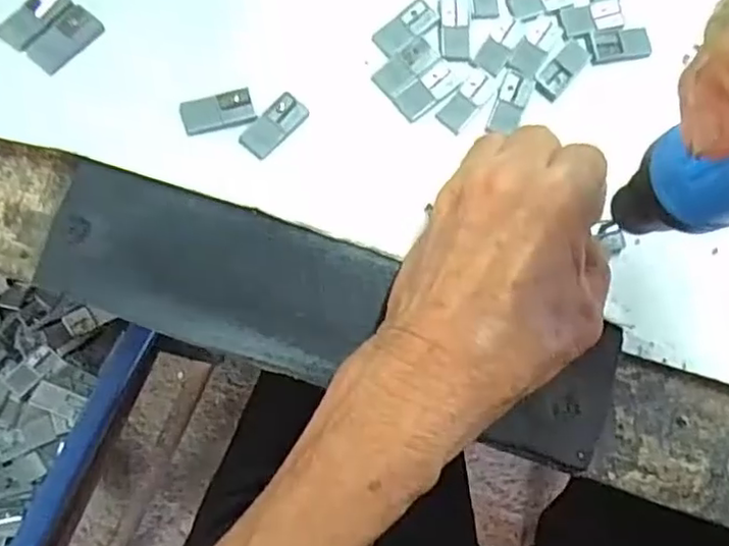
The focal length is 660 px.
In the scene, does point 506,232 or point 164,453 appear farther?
point 164,453

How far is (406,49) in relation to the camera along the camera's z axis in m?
0.271

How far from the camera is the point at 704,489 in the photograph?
258 mm

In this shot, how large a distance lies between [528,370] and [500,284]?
0.090 feet

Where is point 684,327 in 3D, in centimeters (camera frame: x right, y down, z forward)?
(13.1, 2.2, 26.8)

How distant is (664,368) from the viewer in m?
0.265

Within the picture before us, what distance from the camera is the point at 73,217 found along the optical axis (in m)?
0.232

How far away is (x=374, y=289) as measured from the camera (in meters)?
0.240

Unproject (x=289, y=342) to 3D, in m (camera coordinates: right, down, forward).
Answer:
(-0.027, 0.025, 0.234)

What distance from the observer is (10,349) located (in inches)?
13.84

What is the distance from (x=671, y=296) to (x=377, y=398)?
0.474 feet

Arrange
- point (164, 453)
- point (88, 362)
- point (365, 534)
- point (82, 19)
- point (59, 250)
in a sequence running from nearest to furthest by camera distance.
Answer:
point (365, 534) → point (59, 250) → point (82, 19) → point (88, 362) → point (164, 453)

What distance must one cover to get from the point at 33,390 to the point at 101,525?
22.65 inches

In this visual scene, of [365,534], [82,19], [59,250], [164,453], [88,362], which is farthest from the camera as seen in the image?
[164,453]

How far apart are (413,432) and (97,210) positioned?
5.35 inches

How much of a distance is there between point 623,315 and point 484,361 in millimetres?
99

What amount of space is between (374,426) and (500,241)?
0.067 m

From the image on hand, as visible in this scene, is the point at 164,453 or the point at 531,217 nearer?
the point at 531,217

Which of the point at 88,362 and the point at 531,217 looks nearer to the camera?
the point at 531,217

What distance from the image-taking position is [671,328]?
267 millimetres

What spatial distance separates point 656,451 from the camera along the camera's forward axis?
259 mm

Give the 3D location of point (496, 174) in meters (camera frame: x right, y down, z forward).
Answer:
(0.041, -0.031, 0.205)

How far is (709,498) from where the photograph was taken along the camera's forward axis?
0.258 m
